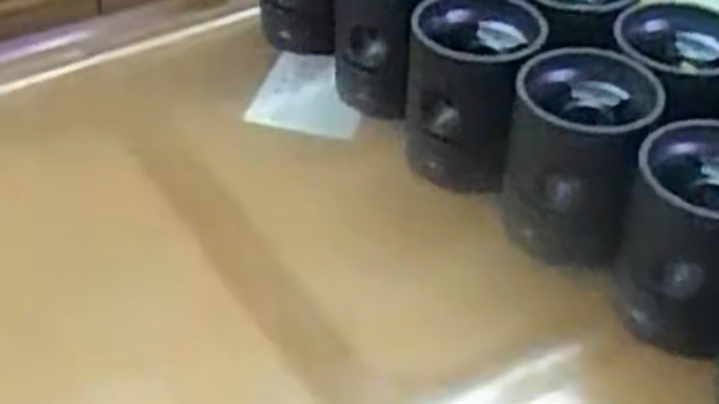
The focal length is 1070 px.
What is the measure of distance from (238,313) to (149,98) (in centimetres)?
23.5

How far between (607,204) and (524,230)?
71 millimetres

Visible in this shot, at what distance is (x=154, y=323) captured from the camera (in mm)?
705

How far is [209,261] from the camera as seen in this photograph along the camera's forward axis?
75.6cm

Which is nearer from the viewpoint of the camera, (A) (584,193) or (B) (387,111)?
(A) (584,193)

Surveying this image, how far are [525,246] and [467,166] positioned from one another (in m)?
0.080

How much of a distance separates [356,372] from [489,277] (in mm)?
113

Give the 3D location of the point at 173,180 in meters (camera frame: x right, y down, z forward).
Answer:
(-0.140, -0.017, 0.811)

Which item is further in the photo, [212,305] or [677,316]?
[212,305]

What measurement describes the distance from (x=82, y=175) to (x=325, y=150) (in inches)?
7.15

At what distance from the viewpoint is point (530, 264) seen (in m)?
0.701

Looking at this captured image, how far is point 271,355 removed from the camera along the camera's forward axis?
0.671 m

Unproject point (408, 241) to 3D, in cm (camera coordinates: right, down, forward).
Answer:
(3.4, 2.7, 73.6)

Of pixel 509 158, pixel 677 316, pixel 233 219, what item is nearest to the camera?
pixel 677 316

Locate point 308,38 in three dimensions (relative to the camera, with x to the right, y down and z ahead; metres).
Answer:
(-0.042, -0.137, 0.898)

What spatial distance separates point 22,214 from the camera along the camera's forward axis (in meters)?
0.775

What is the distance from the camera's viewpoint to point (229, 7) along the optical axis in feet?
3.042

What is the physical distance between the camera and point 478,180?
0.753 metres

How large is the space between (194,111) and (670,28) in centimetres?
36.8

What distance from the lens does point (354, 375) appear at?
652 millimetres

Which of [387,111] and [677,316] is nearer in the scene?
[677,316]

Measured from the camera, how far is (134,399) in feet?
2.095

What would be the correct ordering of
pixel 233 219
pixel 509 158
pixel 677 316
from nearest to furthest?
pixel 677 316
pixel 509 158
pixel 233 219
